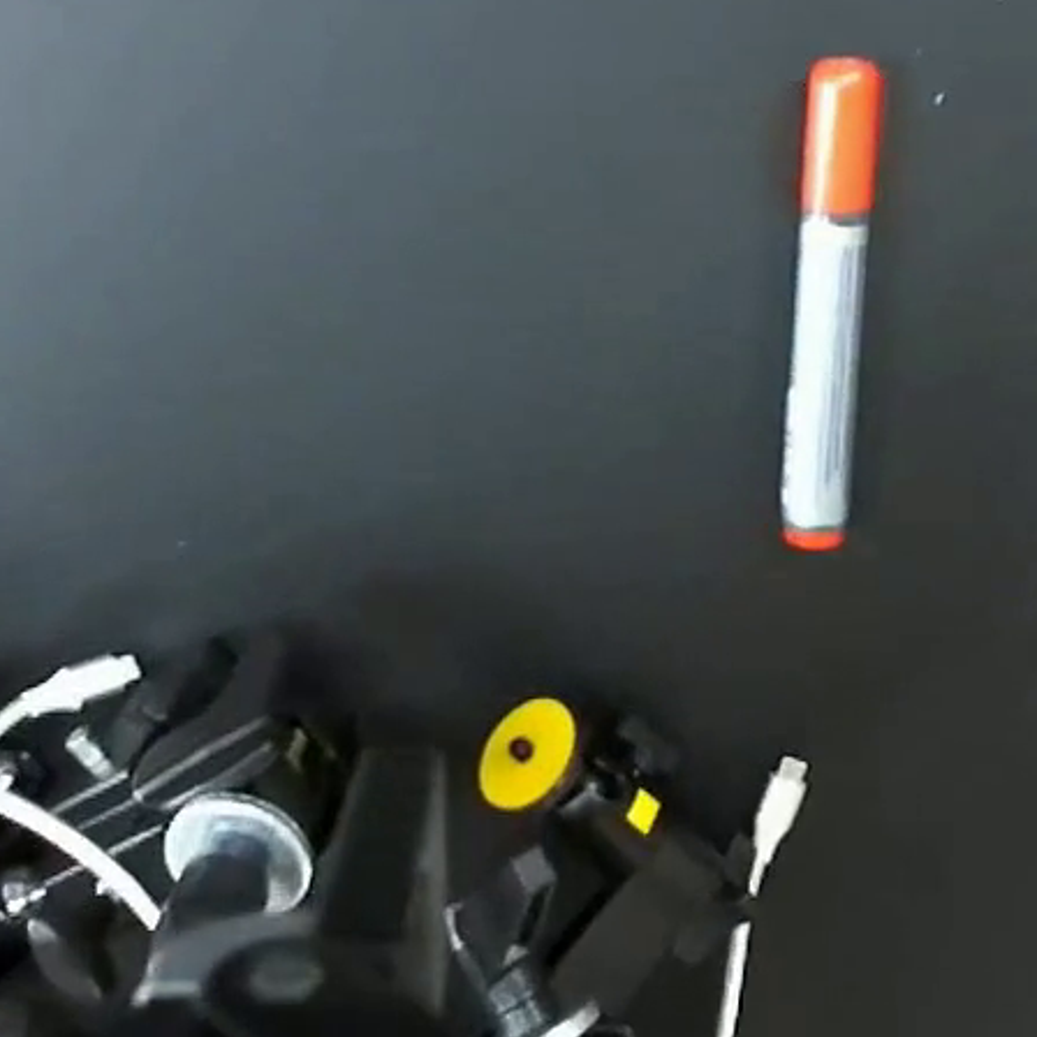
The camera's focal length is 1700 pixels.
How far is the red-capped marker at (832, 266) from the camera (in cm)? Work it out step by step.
Real span: about 13.1 cm
Opposite edges: (815, 550), (846, 58)
Span in pixels = sqrt((846 - 815)^2 + (550 - 58)^2) = 493 px
Distance from the camera = focal length * real span / span in pixels = 1700 * 13.1 / 493 = 45.2 cm
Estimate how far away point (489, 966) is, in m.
0.491
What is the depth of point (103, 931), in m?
0.469
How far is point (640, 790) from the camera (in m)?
0.497
